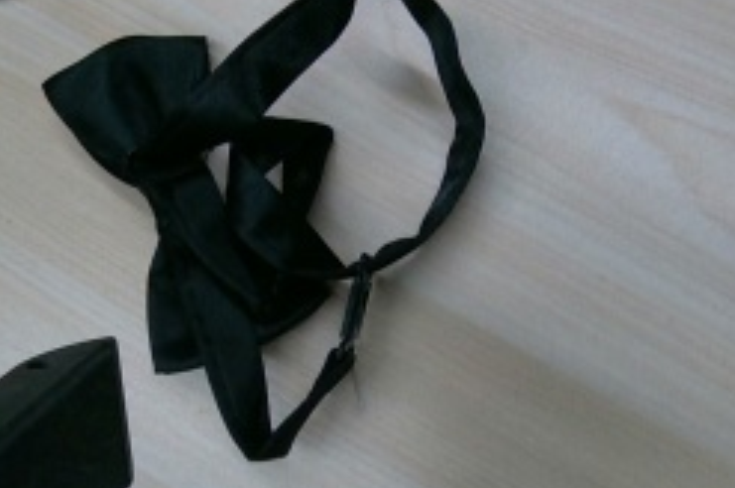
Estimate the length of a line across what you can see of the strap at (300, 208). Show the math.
Actual span ≈ 9.2 cm
Endpoints: (154, 267), (482, 135)
Span in pixels = sqrt((482 - 154)^2 + (267 - 135)^2) = 354 px
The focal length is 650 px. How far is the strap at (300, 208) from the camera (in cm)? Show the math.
Depth = focal length * actual span / span in pixels = 650 * 9.2 / 354 = 16.9 cm
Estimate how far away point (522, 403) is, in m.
0.166
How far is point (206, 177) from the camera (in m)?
0.164
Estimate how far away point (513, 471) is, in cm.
16.5
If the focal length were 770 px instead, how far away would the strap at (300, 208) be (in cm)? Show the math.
Depth = focal length * actual span / span in pixels = 770 * 9.2 / 354 = 20.0 cm
